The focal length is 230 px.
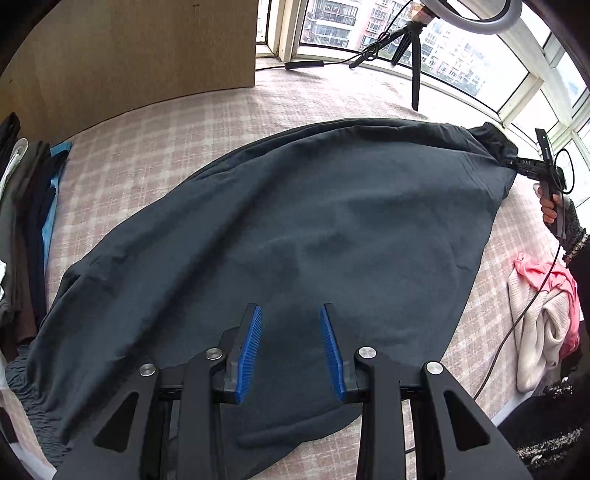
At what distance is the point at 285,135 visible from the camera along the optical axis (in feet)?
0.72

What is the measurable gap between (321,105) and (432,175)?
18.2cm

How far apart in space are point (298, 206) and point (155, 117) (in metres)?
0.25

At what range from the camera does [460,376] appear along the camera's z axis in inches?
6.71

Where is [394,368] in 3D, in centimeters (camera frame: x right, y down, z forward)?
(3.6, 4.1, 6.6)

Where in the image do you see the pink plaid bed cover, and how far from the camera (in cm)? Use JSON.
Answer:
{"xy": [148, 148], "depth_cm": 21.4}

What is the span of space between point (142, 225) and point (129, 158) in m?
0.13

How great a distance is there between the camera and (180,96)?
0.25m

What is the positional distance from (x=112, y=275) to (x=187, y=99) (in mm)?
266

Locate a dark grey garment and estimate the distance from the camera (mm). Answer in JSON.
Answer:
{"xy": [332, 229], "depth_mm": 188}

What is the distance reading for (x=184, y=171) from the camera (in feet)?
0.69

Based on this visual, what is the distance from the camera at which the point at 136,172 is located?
0.659 feet

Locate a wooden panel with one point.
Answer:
[129, 55]

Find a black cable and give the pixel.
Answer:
(513, 327)

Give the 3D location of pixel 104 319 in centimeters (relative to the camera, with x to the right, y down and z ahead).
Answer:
(-15.2, 5.6, 13.0)

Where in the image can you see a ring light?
[413, 55]

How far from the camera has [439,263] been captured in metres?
0.20

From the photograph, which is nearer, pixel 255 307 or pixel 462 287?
pixel 255 307

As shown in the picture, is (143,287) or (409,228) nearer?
(143,287)

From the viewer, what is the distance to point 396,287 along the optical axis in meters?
0.18

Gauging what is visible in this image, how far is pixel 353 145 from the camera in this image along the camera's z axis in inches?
9.27
